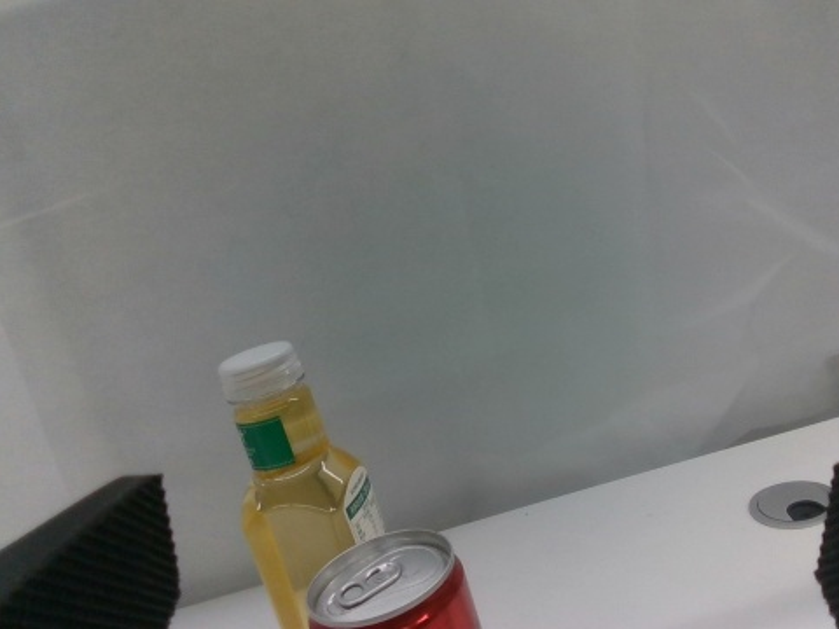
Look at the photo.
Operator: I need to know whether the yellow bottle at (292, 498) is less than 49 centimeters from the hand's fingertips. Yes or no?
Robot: Yes
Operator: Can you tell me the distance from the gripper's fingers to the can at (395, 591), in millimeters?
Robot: 160 millimeters.
